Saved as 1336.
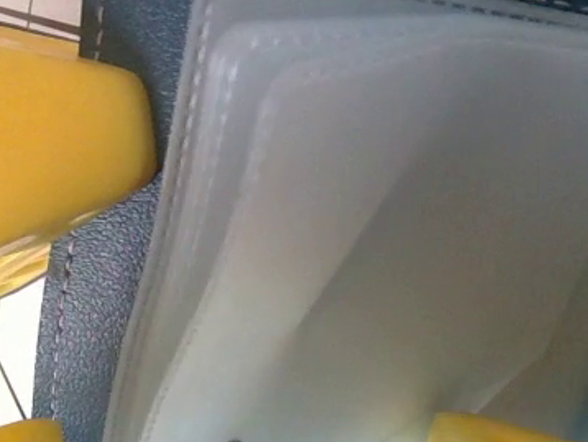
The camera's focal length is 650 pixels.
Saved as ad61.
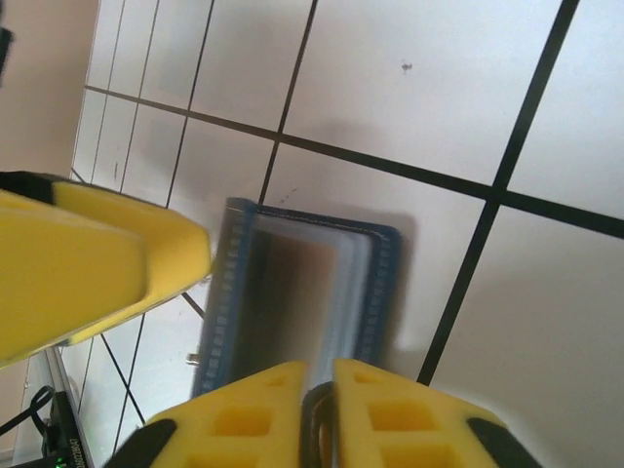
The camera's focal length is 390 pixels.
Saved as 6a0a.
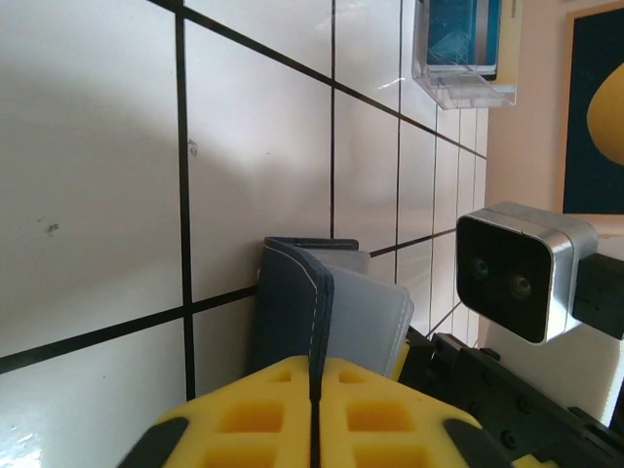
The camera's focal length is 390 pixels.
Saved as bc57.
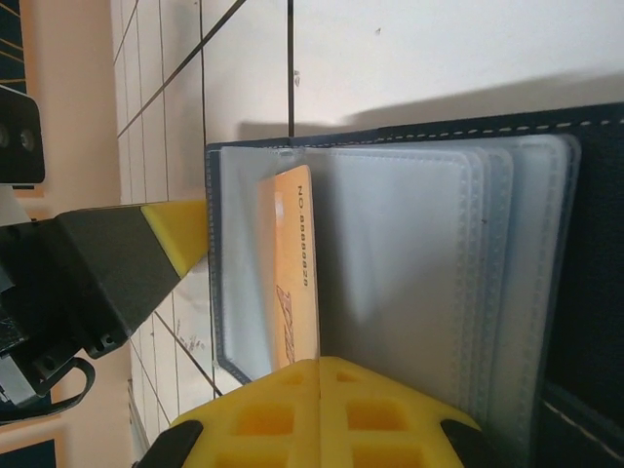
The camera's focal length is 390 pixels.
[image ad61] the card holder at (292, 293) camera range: 6 in.
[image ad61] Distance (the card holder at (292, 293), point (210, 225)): 3 in.
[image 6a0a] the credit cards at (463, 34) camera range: 12 in.
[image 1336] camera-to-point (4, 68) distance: 3 in.
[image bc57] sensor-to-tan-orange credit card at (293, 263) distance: 4 in.
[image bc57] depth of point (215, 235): 6 in.
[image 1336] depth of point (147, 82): 3 in.
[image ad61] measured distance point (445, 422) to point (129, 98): 14 in.
